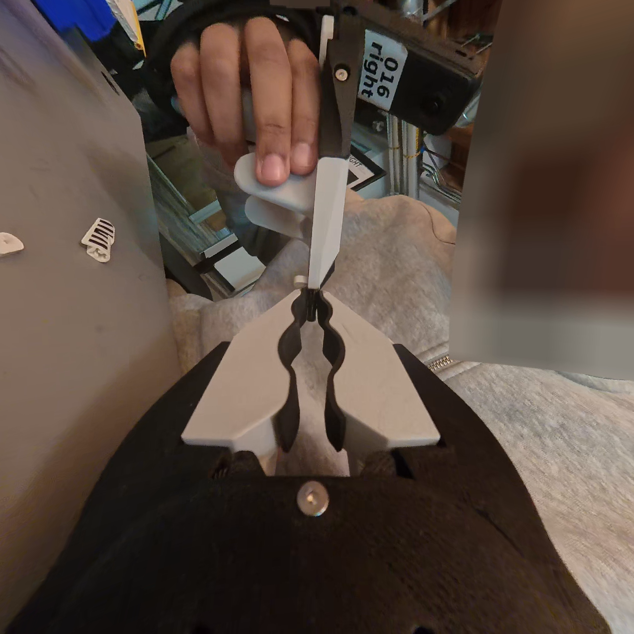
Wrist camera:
(1) Could you work out the distance between the spot at pixel (x=155, y=227) and the spot at pixel (x=48, y=194) in millimetres? Just the number.
Solution: 126
(2) What distance separates the spot at pixel (x=80, y=340) from the camera in millimetres? Just the number.
Solution: 112
(3) Camera-to-spot at pixel (x=164, y=184) range in millimetres? Just the number.
Solution: 3648
(4) Find the distance between the spot at pixel (x=243, y=386) and the camera. [millimetres] Just the number.
Solution: 78
(5) Can you tell how far the spot at pixel (x=155, y=227) is from the camera in millimetres? Just the number.
Solution: 268
(6) The spot at pixel (x=48, y=194) vs the spot at pixel (x=120, y=377): is the first one nearer the camera?
Solution: Nope
(7) Is the gap between the camera and the spot at pixel (x=125, y=383) smaller than 70 mm?
Solution: Nope
